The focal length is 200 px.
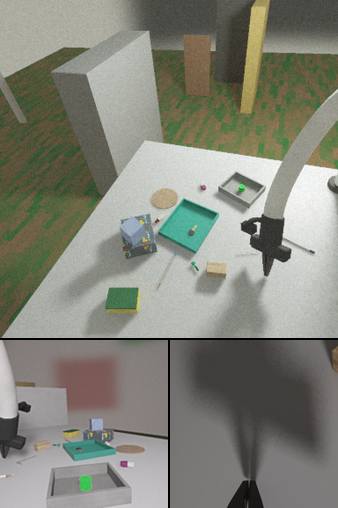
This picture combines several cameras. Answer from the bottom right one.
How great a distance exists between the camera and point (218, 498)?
17.6 centimetres

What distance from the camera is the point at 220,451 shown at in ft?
0.608

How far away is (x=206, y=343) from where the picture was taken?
0.223 meters

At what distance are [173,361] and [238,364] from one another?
0.301 ft

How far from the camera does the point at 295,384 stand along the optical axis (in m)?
0.169

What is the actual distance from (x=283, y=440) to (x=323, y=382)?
5.8cm

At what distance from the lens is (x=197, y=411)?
0.207 metres

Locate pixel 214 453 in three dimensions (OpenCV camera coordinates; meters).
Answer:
(-0.037, 0.028, 0.188)

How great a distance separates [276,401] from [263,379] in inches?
1.03

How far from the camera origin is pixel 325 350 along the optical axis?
0.537 ft

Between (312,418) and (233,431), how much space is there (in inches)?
2.88

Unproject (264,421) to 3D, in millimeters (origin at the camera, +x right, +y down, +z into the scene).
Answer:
(10, -3, 174)

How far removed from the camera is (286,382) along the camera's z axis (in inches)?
6.80

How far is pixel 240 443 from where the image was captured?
0.586 feet

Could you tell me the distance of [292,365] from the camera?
17.4 cm

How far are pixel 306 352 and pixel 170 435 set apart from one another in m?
0.163

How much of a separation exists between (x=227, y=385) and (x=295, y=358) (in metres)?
0.071

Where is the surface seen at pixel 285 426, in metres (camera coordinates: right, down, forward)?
(0.027, 0.002, 0.165)
